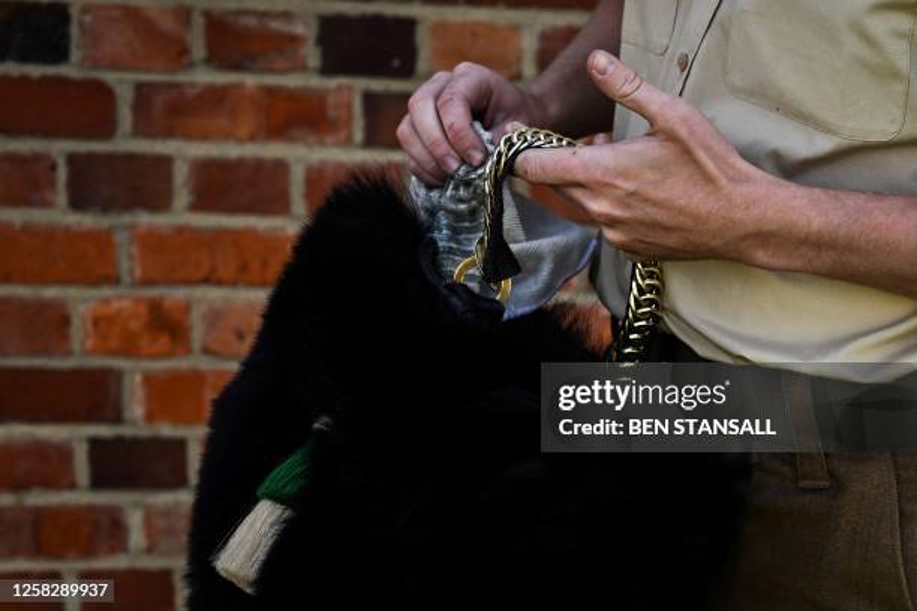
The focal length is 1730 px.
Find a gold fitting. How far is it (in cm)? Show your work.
Location: (474, 265)
Endpoints: (459, 264), (508, 294)
Size in pixels = sqrt((508 - 459)^2 + (294 - 264)^2) = 57 px
True size ≈ 3.9 cm
Distance = focal length * true size / size in pixels = 1730 * 3.9 / 57 = 118.4 cm
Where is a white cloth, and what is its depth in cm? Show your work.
Location: (522, 232)
Endpoints: (409, 184), (577, 273)
Size in pixels = sqrt((577 - 409)^2 + (273 - 184)^2) = 190 px
True size ≈ 13.4 cm
Distance = focal length * true size / size in pixels = 1730 * 13.4 / 190 = 122.0 cm
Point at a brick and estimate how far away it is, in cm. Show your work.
Location: (243, 113)
Endpoints: (134, 110), (349, 116)
Size in pixels = sqrt((349 - 134)^2 + (116 - 110)^2) = 215 px
True size ≈ 20.5 cm
Distance = focal length * true size / size in pixels = 1730 * 20.5 / 215 = 165.0 cm
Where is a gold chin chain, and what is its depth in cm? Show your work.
Location: (507, 262)
Endpoints: (486, 178), (648, 340)
Size in pixels = sqrt((648 - 486)^2 + (340 - 178)^2) = 229 px
True size ≈ 15.1 cm
Distance = focal length * true size / size in pixels = 1730 * 15.1 / 229 = 114.1 cm
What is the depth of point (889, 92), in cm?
103.2
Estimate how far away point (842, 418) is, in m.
1.067
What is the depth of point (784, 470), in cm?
107.6
